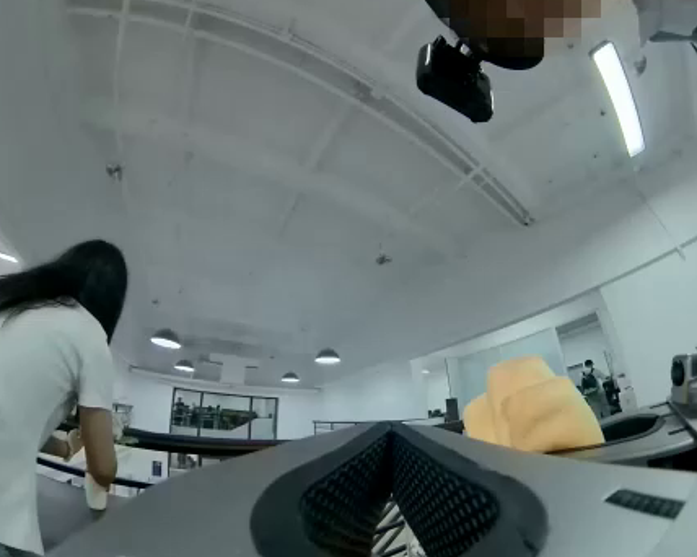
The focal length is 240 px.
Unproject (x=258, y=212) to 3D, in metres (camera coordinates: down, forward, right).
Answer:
(-0.821, 3.040, -1.130)

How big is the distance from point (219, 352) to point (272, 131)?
533.1 cm

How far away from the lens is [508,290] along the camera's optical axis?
2.749m

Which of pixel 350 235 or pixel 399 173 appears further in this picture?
pixel 350 235

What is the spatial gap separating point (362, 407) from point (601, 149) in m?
6.125

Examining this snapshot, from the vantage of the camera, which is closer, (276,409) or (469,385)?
(469,385)

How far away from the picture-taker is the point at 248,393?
5.679 metres

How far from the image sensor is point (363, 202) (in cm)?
280.7

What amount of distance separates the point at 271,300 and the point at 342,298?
1363mm

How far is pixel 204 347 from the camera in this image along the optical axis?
5.621m

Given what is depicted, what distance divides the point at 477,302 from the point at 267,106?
130.36 inches

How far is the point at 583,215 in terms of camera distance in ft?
6.913

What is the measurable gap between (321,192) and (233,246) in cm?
168.4

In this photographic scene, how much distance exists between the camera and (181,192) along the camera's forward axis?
2721 mm

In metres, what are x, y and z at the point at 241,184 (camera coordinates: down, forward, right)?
(-1.050, 2.682, -1.209)

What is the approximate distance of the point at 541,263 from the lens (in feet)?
8.066

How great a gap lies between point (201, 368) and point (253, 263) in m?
3.667

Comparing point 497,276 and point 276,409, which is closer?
point 497,276

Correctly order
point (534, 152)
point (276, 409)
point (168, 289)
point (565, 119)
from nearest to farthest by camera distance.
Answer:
1. point (565, 119)
2. point (534, 152)
3. point (168, 289)
4. point (276, 409)

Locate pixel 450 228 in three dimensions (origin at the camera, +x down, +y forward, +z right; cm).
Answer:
(-70.7, 317.1, 137.5)

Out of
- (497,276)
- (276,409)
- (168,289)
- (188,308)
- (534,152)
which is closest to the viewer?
(534,152)

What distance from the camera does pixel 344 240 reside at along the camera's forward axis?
344.1 centimetres

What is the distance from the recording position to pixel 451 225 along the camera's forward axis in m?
3.107
